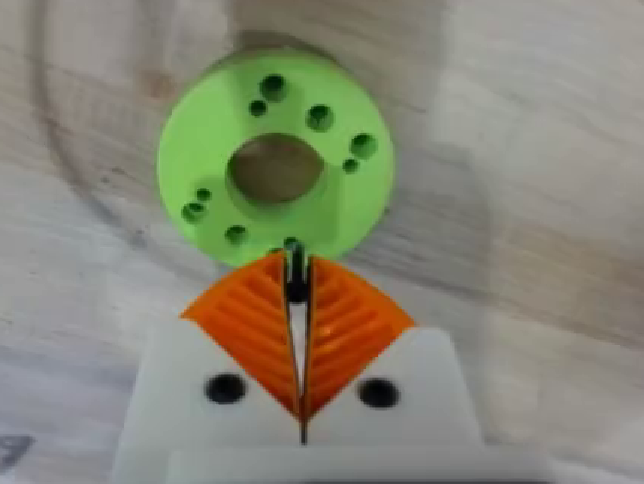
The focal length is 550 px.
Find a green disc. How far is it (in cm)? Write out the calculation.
Location: (206, 148)
Edge pixels: (155, 165), (394, 146)
Span in the image = √((394 − 155)² + (165 − 146)²) = 240 px
Physical span ≈ 8.7 cm
Depth = focal length × physical span / span in the image = 550 × 8.7 / 240 = 19.9 cm
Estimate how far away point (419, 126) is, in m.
0.219
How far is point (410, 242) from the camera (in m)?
0.248
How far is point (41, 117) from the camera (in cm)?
21.3
